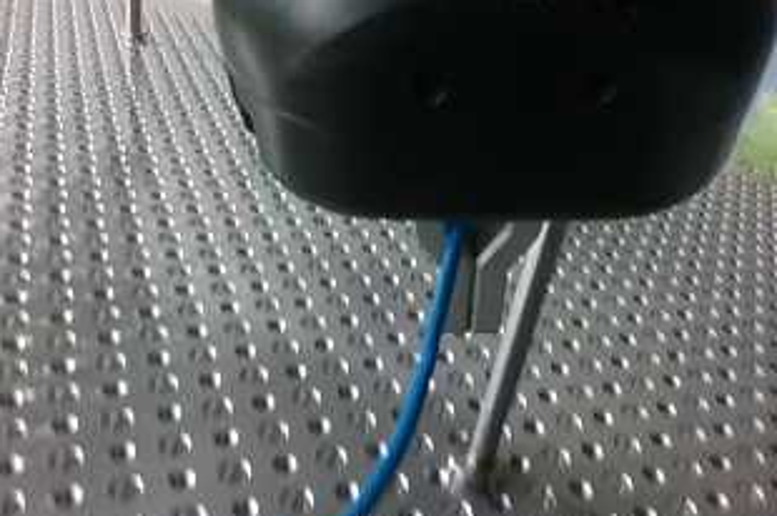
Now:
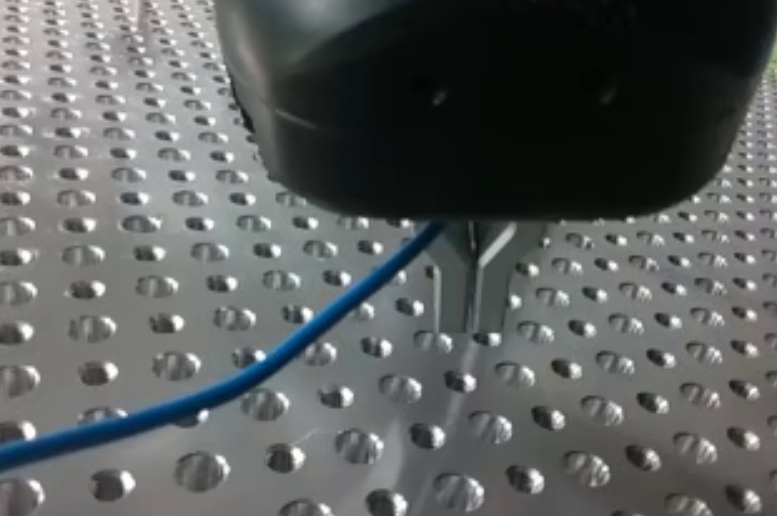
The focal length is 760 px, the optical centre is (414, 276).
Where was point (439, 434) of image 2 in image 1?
out of view
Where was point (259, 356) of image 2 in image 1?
out of view
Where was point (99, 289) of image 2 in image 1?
out of view
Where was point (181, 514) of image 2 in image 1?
out of view
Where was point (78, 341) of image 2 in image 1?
out of view
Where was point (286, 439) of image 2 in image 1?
out of view
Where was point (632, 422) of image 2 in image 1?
out of view
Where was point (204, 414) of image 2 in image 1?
out of view
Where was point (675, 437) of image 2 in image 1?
out of view
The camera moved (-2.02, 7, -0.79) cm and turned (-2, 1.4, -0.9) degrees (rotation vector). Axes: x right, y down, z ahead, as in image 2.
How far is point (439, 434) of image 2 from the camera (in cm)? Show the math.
Match in image 1: out of view, so can't triangulate
Depth ≈ 14.8 cm
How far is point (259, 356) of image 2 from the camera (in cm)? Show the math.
Match in image 1: out of view, so can't triangulate
Depth ≈ 15.7 cm
